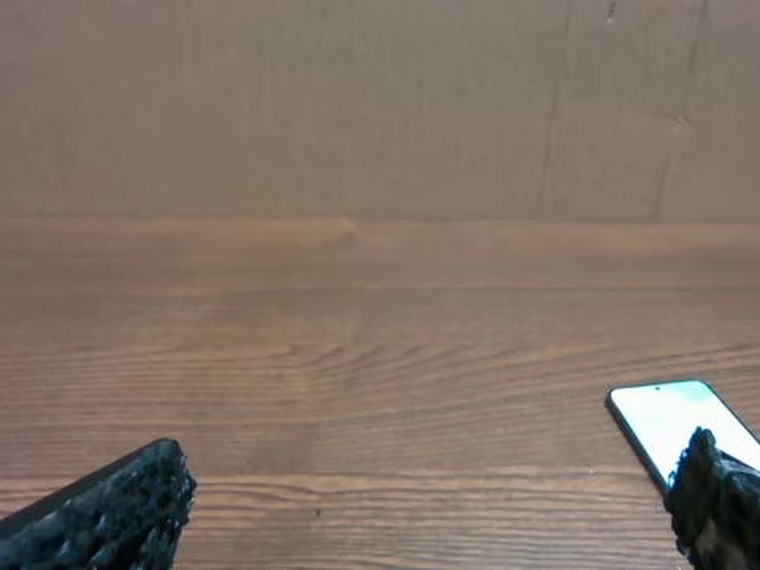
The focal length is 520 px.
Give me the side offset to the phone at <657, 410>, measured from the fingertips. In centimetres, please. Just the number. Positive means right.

+14.4

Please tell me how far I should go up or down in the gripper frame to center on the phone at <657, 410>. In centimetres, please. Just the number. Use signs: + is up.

-15.1

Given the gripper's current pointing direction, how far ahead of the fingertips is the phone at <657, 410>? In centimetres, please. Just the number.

19.8

